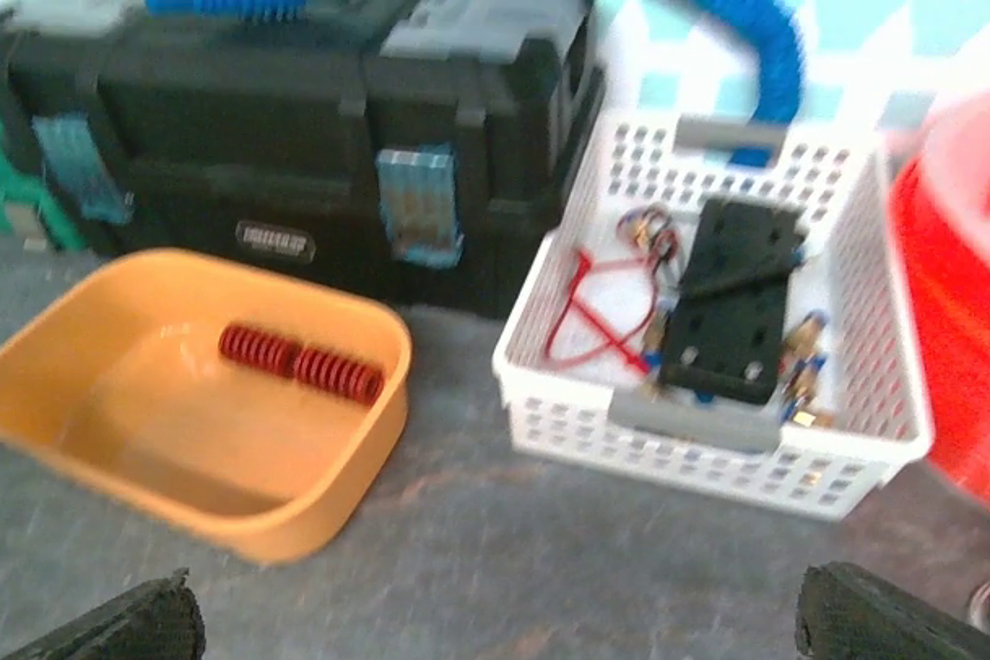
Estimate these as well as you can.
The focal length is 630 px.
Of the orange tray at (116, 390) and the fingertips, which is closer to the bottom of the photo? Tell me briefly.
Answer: The fingertips are closer to the bottom edge than the orange tray at (116, 390).
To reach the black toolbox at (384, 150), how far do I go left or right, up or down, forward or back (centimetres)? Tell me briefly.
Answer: About 5.9cm left, 3.1cm up and 31.3cm forward.
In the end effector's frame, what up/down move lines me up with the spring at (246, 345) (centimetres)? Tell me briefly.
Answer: Shift 9.6cm down.
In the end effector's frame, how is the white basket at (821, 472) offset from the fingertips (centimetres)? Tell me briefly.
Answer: You'd move 16.8cm right, 10.6cm down and 19.2cm forward.
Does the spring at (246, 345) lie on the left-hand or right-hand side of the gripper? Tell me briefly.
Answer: My answer: left.
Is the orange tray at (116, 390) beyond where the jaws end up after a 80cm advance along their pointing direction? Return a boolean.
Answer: false
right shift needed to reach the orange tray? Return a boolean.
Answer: false
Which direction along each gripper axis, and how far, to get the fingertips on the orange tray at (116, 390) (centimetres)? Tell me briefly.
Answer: The gripper should go 25.8cm left, 12.7cm down and 31.5cm forward.
